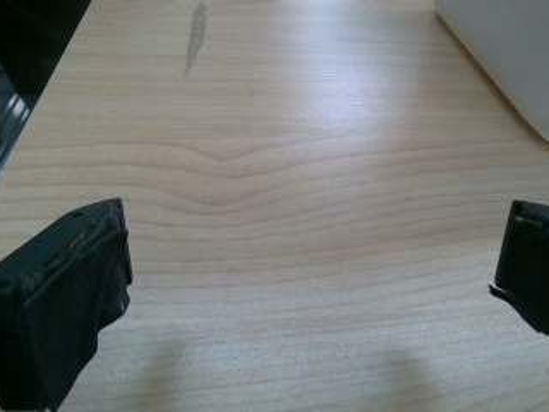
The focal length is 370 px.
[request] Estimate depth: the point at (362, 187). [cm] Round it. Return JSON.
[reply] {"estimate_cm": 16}
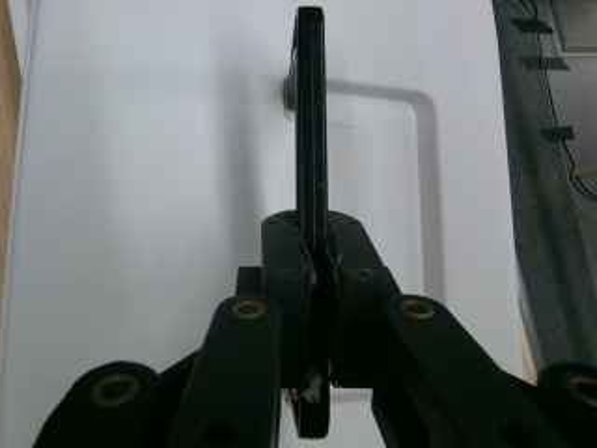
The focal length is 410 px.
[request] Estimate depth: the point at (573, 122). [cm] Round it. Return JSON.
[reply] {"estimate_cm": 140}
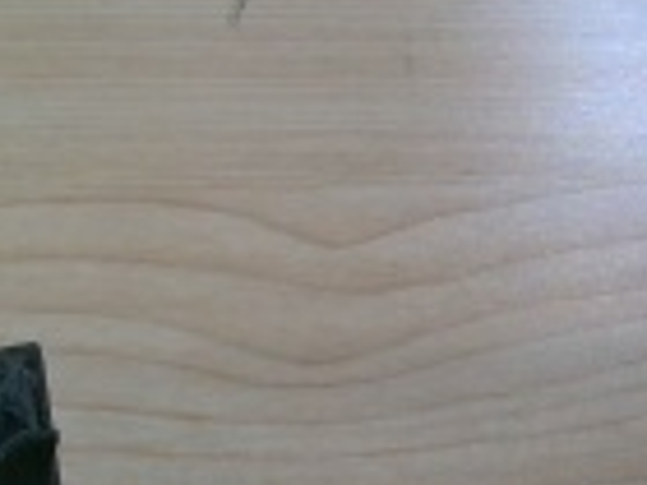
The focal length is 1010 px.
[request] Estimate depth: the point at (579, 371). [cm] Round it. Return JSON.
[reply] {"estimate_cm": 15}
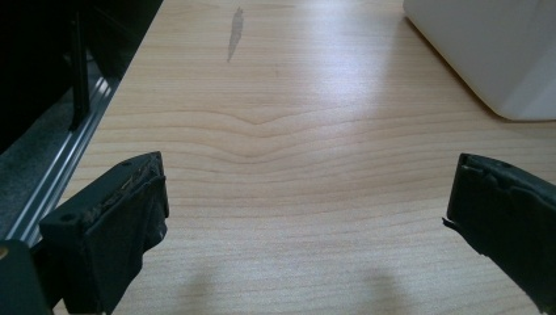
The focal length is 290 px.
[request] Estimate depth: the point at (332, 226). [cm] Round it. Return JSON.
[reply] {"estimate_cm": 13}
